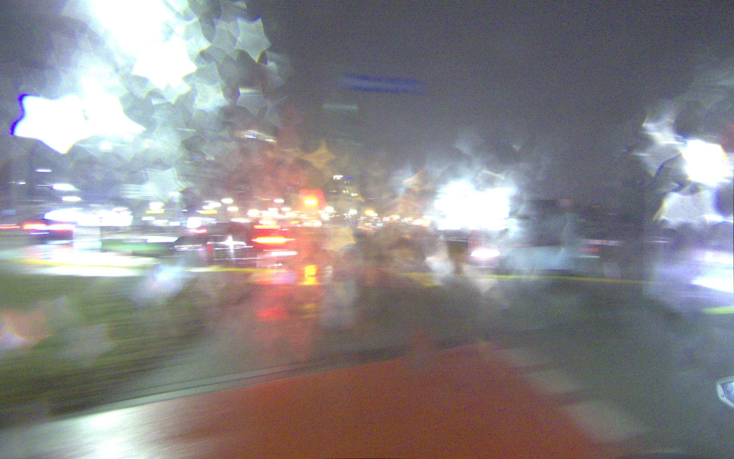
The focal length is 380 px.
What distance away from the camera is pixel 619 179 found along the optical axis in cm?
3972

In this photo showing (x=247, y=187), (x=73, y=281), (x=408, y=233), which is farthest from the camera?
(x=247, y=187)

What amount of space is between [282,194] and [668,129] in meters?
54.1

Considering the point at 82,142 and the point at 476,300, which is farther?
the point at 82,142

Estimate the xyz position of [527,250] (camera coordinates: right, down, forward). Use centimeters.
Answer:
(530, 58, 1266)

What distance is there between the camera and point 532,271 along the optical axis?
11.8 metres

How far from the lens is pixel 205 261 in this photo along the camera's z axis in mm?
12153

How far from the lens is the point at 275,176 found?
54.7 metres

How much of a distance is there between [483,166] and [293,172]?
182 feet

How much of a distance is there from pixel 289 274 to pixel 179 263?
463 centimetres

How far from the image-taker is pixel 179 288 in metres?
7.07

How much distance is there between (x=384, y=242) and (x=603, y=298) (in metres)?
12.9

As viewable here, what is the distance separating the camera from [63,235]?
80.4 feet

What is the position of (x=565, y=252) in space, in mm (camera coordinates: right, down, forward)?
(6559, 652, 12640)

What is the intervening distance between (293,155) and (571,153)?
172 ft

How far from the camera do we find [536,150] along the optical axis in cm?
1883

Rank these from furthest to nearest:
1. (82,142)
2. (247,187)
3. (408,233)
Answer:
(247,187)
(408,233)
(82,142)

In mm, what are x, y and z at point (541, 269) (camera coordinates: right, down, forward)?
(5384, 1119, 11812)

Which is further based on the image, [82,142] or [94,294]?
[82,142]

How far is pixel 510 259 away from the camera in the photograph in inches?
501

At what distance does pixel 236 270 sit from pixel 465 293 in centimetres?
636

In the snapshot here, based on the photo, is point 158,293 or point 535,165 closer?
point 158,293

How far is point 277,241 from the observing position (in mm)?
12849
